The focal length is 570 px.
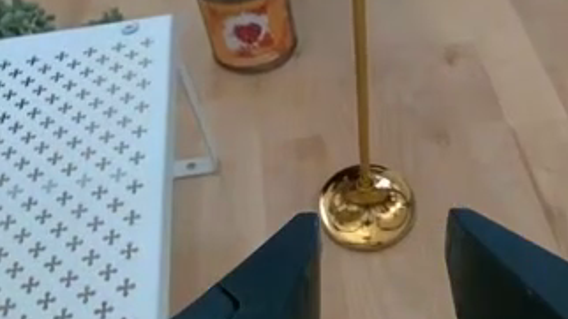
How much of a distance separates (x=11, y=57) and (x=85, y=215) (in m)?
0.12

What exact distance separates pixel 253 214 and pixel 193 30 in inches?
8.19

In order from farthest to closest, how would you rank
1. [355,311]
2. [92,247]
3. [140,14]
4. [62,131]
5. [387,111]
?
1. [140,14]
2. [387,111]
3. [355,311]
4. [62,131]
5. [92,247]

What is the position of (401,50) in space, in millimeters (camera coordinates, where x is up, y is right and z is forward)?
(93, 100, 476)

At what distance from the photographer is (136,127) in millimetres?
277

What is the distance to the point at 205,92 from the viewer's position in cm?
47.5

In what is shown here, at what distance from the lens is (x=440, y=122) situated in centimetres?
42.5

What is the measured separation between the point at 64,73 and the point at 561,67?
36.6 cm

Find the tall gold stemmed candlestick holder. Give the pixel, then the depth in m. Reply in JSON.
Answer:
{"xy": [358, 55], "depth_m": 0.273}

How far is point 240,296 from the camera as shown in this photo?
0.238 ft

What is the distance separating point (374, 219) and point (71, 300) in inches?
7.97

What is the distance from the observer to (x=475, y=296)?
0.09m

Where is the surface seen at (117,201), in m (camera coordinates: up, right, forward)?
(-0.018, -0.071, 0.253)

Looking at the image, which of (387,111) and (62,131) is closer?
(62,131)

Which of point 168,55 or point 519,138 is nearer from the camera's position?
point 168,55

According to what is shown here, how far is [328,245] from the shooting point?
1.239 feet

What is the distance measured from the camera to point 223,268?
14.92 inches

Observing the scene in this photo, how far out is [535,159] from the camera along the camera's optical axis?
1.294ft
